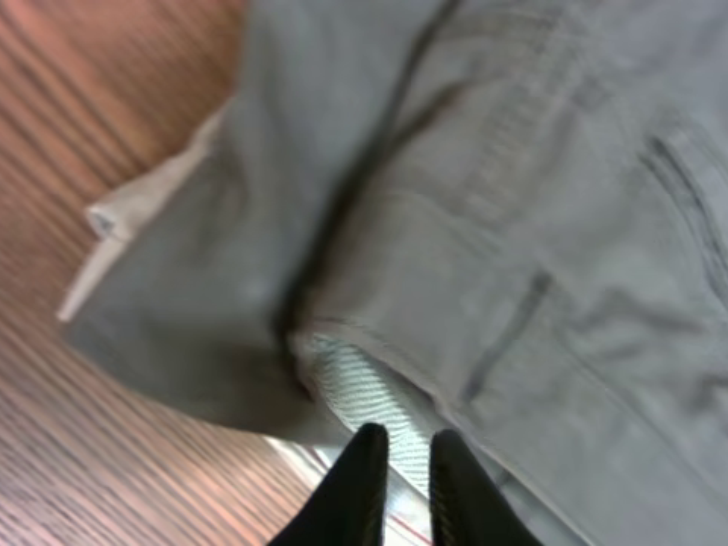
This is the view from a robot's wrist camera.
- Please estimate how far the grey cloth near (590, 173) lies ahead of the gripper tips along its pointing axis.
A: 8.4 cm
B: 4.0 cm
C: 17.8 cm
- A
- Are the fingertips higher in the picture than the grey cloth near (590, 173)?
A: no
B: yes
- A
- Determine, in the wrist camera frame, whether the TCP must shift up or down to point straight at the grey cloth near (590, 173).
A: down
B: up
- B
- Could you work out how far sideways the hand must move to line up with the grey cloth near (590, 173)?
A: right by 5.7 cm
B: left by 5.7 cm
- A
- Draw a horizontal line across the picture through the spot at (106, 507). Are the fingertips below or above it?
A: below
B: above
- B
